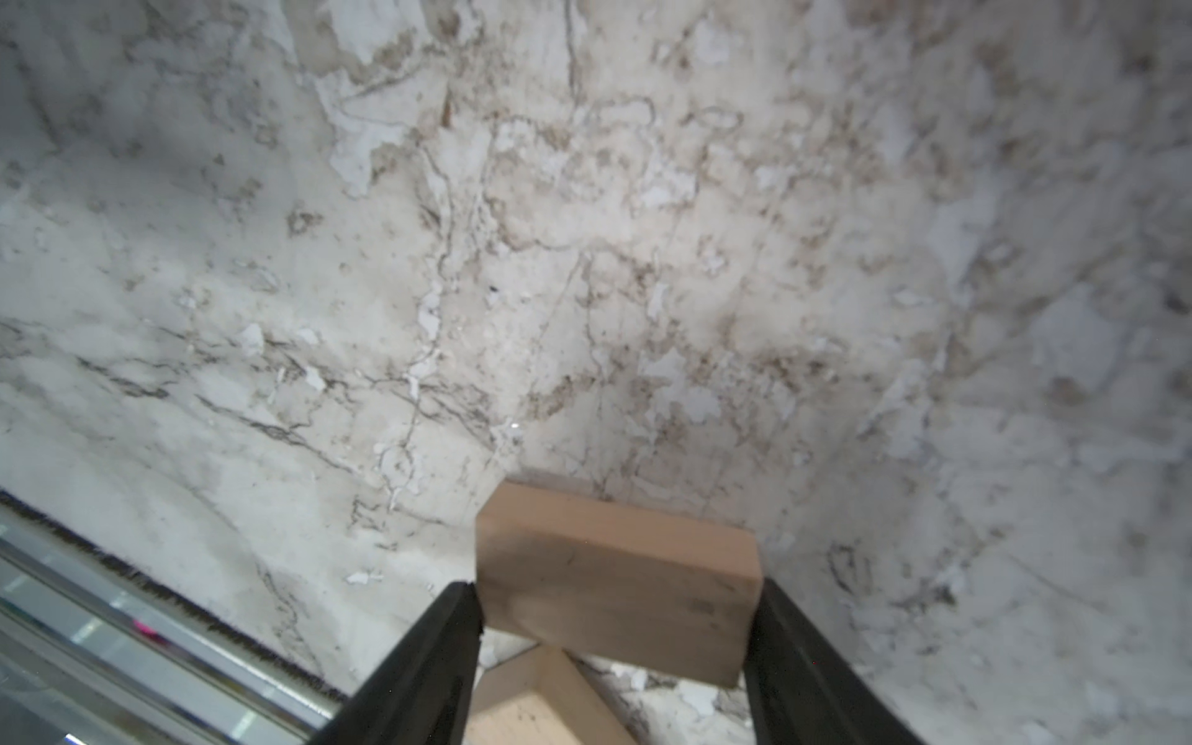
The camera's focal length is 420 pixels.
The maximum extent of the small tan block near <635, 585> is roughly 5.7 cm.
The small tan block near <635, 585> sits 8.3 cm from the camera.
